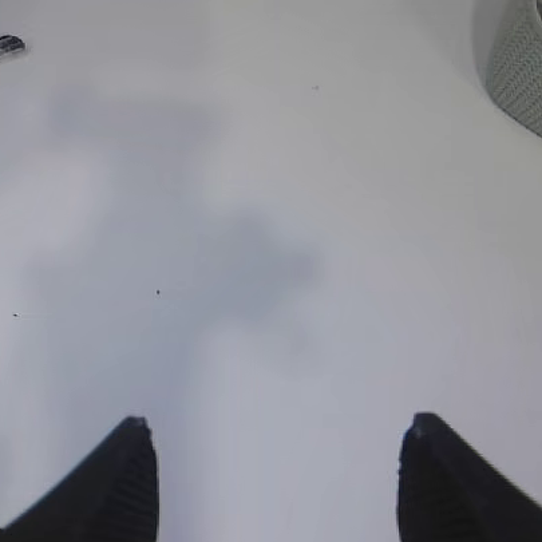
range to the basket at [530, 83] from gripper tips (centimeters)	38
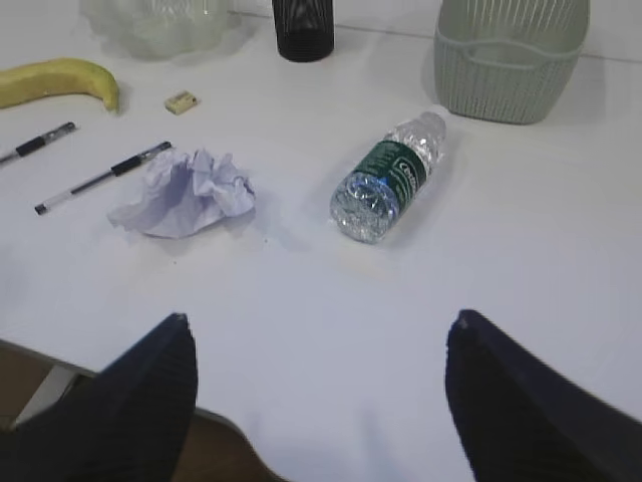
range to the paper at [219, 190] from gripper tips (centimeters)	29
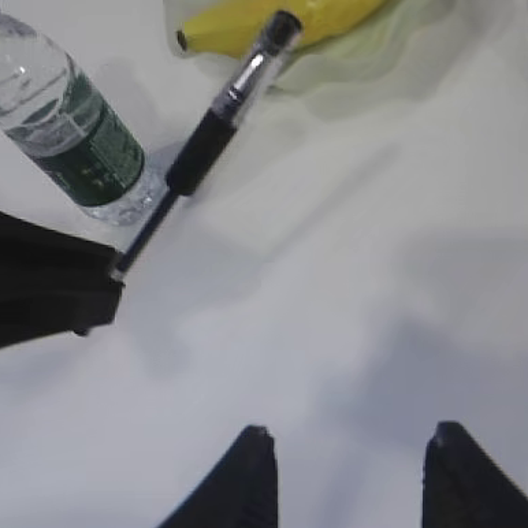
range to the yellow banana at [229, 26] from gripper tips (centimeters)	42
